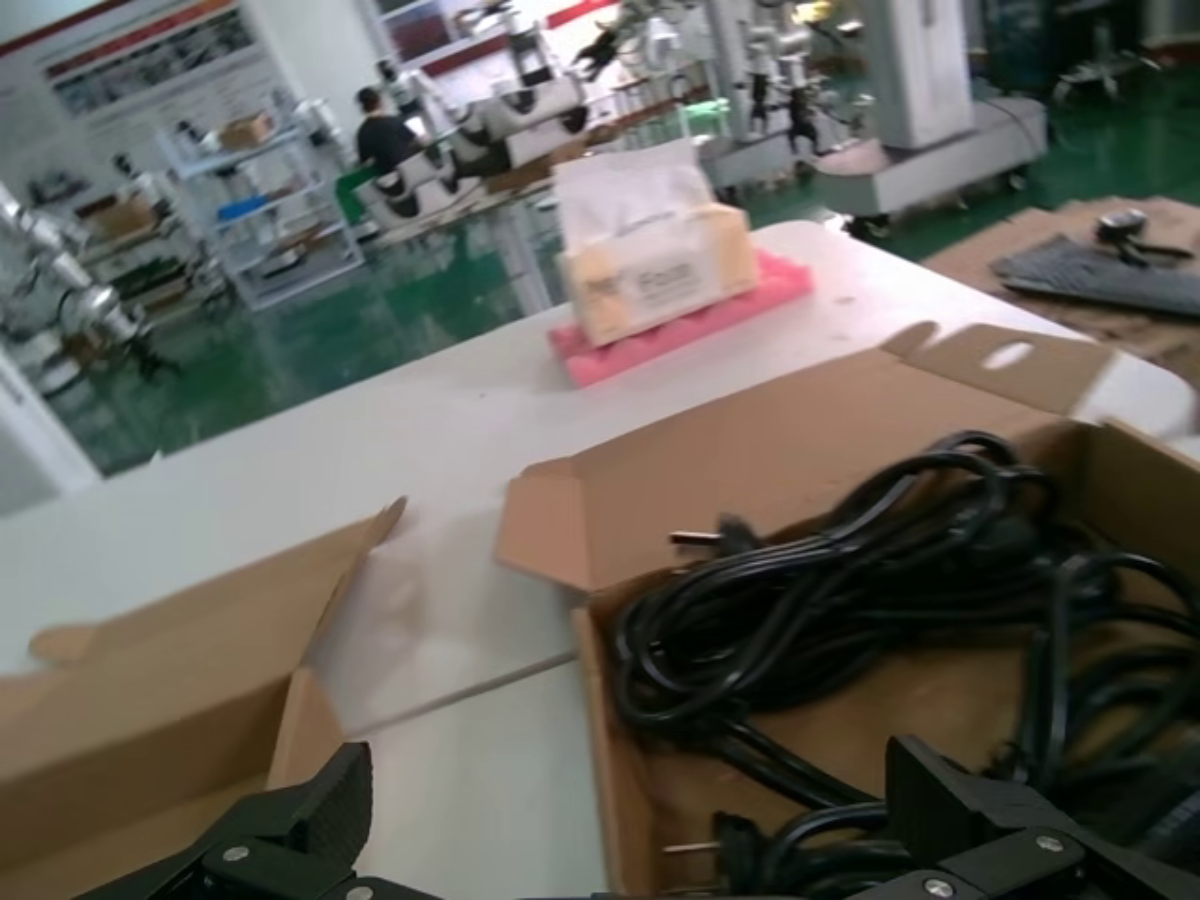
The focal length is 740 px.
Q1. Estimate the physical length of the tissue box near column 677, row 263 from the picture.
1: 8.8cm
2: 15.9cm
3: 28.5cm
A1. 2: 15.9cm

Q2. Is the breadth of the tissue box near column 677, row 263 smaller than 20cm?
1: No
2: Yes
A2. 2: Yes

